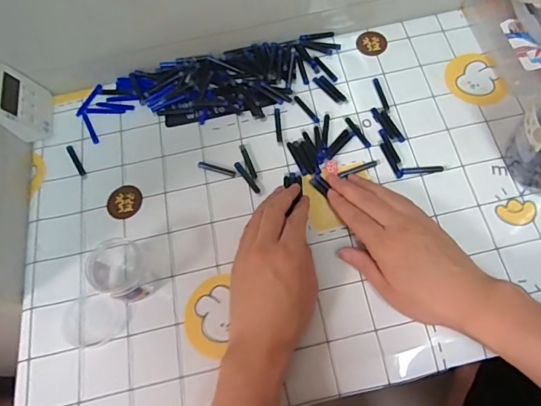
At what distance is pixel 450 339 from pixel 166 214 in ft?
1.062

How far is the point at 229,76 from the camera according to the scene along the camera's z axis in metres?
0.571

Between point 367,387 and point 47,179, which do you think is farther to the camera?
point 47,179

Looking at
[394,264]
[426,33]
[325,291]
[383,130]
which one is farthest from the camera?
[426,33]

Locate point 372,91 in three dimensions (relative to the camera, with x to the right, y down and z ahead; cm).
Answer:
(13.0, -14.2, 54.6)

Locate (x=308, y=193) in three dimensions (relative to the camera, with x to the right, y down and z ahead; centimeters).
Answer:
(4.3, -1.2, 50.6)

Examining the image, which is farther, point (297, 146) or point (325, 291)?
point (297, 146)

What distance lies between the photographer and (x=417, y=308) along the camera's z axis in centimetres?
40.8

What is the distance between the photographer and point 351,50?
1.883ft

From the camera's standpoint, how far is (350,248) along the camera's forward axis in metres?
0.462

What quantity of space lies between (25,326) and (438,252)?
1.367ft

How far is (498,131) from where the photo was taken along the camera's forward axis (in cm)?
51.1

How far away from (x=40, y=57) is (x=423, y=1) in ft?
1.659

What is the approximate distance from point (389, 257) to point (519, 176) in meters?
0.197

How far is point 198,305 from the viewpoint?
481 millimetres

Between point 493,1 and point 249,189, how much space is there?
15.85 inches

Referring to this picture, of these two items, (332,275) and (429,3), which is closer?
(332,275)

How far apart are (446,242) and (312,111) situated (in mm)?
225

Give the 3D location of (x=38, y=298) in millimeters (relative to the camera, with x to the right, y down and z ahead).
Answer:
(-236, 94, 498)

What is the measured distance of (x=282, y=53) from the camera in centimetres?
56.8

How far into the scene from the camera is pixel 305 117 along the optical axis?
0.545 m

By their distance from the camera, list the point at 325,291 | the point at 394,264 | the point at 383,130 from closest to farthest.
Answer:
the point at 394,264
the point at 325,291
the point at 383,130

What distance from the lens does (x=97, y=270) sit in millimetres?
475
